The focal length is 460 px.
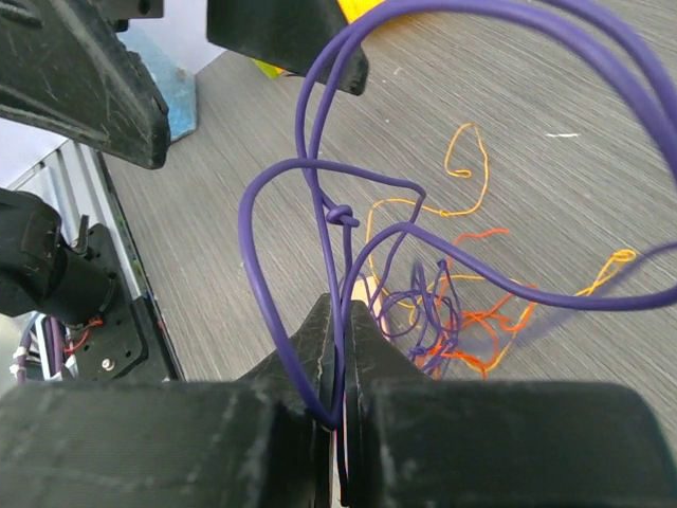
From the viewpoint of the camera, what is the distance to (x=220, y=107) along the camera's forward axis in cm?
56.2

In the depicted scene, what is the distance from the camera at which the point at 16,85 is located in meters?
0.11

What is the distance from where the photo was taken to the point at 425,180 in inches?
15.57

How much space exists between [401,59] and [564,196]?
0.771 feet

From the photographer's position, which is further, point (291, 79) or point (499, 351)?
point (291, 79)

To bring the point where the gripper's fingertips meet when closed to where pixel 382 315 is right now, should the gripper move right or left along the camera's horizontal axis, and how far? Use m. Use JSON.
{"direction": "right", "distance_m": 0.033}

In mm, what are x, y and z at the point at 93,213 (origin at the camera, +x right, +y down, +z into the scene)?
(-296, -49, 558)

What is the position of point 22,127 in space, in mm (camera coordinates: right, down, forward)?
(-428, -171, 626)

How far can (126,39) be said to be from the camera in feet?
1.66

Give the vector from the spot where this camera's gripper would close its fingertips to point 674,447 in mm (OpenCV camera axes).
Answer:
(187, 91, 98)

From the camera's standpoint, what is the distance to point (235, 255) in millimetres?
439

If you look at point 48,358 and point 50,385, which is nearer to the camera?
point 50,385

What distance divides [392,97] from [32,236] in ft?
1.13

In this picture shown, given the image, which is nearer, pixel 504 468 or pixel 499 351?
pixel 504 468

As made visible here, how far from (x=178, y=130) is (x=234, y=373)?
31.7 centimetres

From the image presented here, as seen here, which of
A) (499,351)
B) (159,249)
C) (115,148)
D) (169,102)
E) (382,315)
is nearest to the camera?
(115,148)

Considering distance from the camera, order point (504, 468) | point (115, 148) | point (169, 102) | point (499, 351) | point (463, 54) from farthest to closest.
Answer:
point (169, 102) > point (463, 54) > point (499, 351) > point (115, 148) > point (504, 468)

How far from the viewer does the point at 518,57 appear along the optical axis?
0.42 m

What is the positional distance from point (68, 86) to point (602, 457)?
115 mm

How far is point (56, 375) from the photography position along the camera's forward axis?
45.5 cm

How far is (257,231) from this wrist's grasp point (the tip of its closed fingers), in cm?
30.6

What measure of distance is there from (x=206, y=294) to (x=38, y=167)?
1.356 ft

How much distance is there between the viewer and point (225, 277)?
1.417ft

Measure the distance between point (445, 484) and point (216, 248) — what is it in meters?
0.44

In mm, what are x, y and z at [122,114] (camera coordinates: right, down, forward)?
(-46, -29, 98)

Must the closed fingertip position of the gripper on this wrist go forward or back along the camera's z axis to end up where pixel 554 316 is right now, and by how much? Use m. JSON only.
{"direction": "forward", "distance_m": 0.155}

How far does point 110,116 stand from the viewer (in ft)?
0.33
